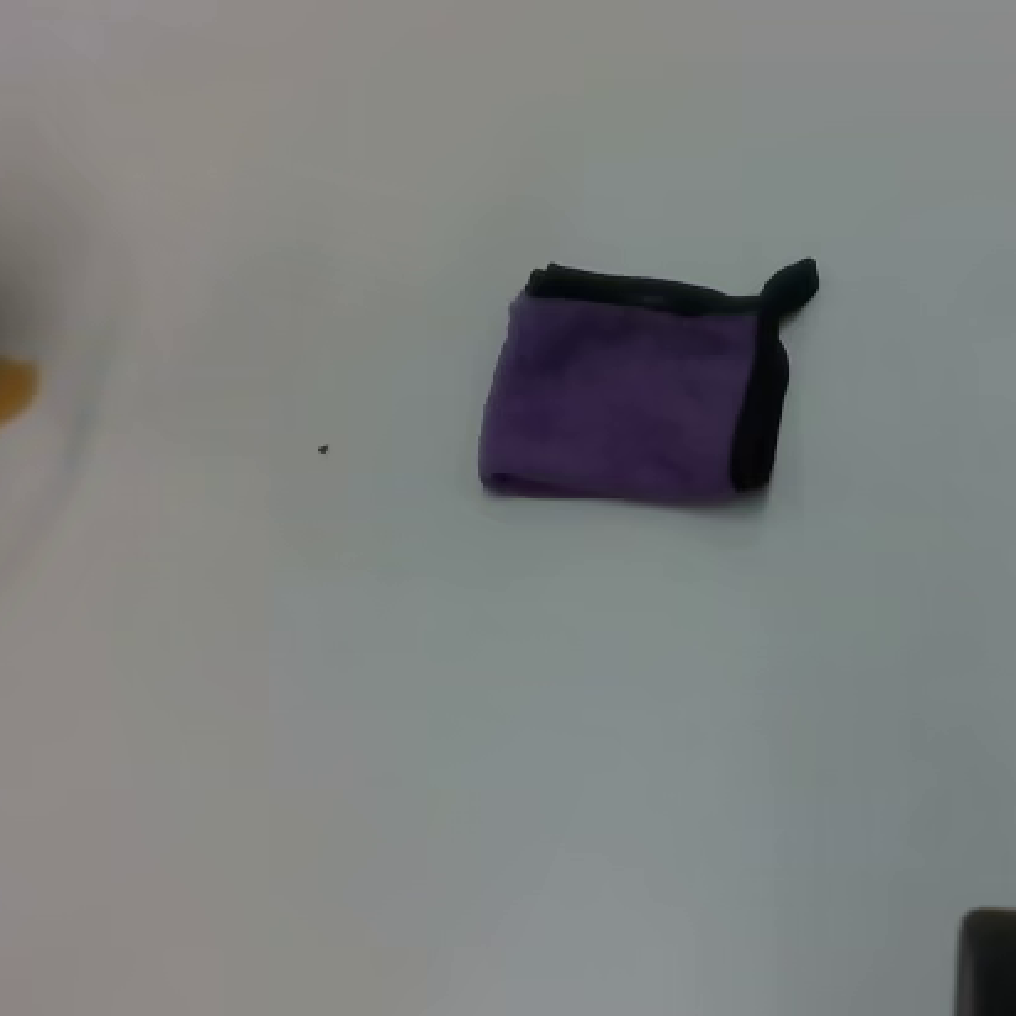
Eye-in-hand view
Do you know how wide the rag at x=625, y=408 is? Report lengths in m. 0.115
